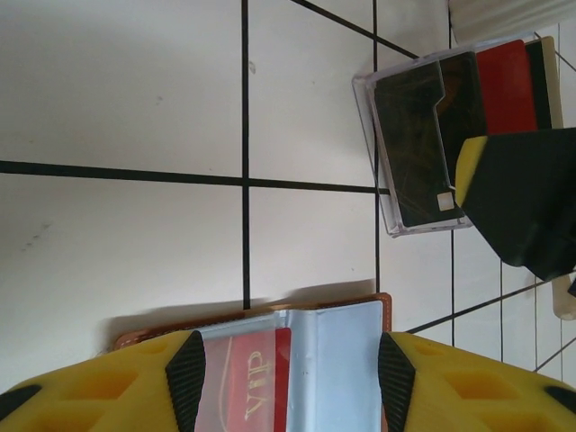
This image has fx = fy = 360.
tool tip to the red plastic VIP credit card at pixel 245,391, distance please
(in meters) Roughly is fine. 0.08 m
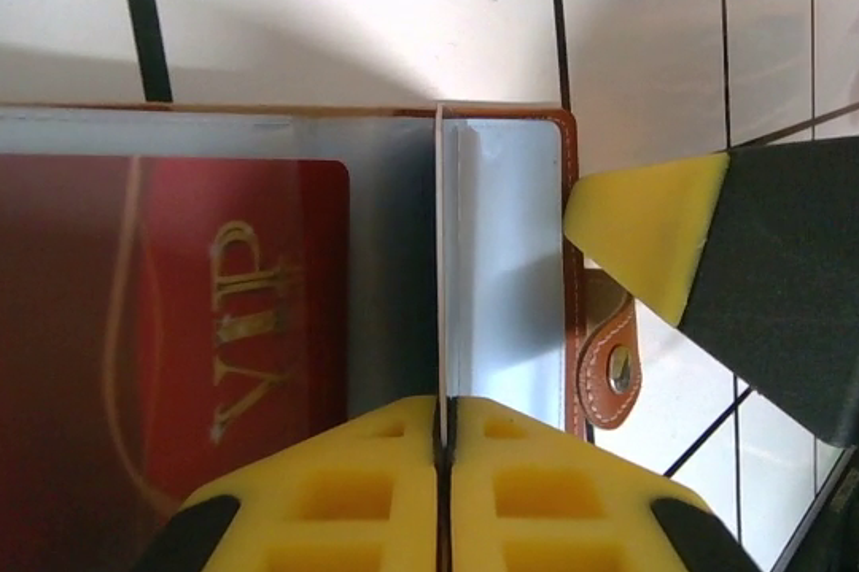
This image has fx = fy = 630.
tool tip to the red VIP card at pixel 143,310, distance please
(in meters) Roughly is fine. 0.05 m
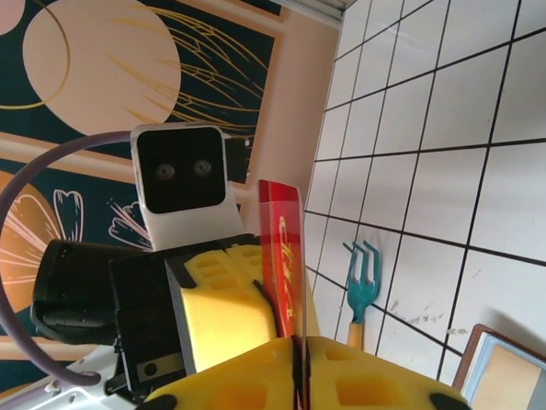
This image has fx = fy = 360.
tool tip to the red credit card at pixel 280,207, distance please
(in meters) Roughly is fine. 0.04 m
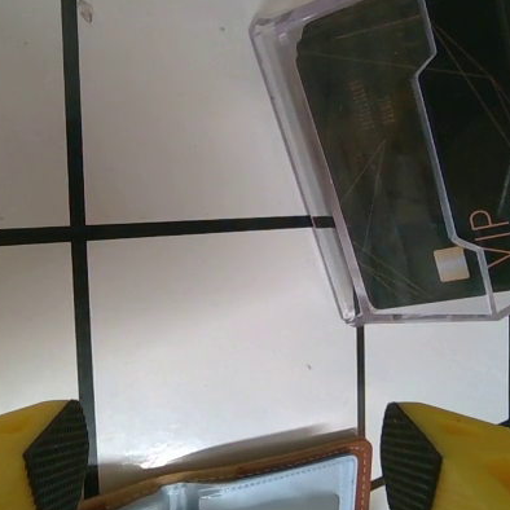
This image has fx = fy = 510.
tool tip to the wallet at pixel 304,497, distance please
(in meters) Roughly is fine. 0.09 m
